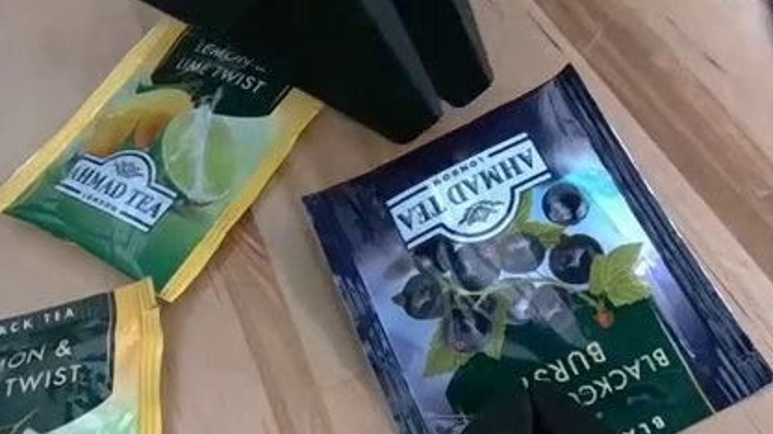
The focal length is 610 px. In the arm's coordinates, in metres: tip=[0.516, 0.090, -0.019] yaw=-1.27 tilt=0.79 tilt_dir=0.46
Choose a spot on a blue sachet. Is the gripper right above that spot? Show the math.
Blue sachet: pixel (527, 286)
Where the gripper would land: (535, 405)
Offset right in the image ≈ 0.000 m
Offset up in the image ≈ 0.015 m
Image right, in the arm's axes = (cos(yaw), sin(yaw)) = (cos(-1.27), sin(-1.27)) = (0.296, -0.955)
Image up, in the arm's axes = (-sin(yaw), cos(yaw)) = (0.955, 0.296)
Move = offset right × image right + offset up × image up = 0.000 × (0.296, -0.955) + 0.015 × (0.955, 0.296) = (0.014, 0.004) m
Target = tip + move = (0.516, 0.090) + (0.014, 0.004) = (0.530, 0.094) m
Distance to move = √(0.014² + 0.004²) = 0.015 m
Lined up (within 0.02 m)? 0.015 < 0.02, so yes
